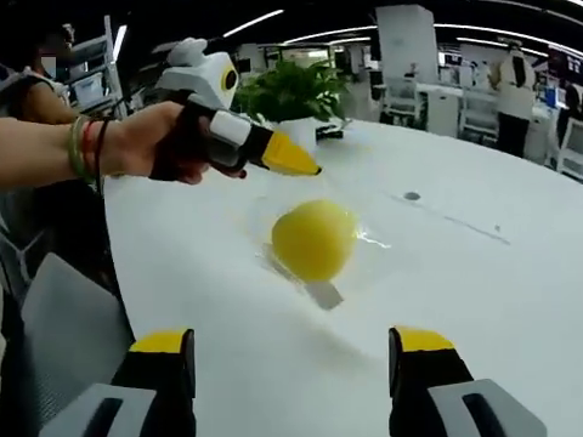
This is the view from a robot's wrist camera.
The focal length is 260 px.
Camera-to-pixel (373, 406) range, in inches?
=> roughly 8.2 in
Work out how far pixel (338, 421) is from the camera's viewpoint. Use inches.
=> roughly 7.9 in
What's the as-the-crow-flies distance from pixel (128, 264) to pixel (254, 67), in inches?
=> roughly 237.4 in
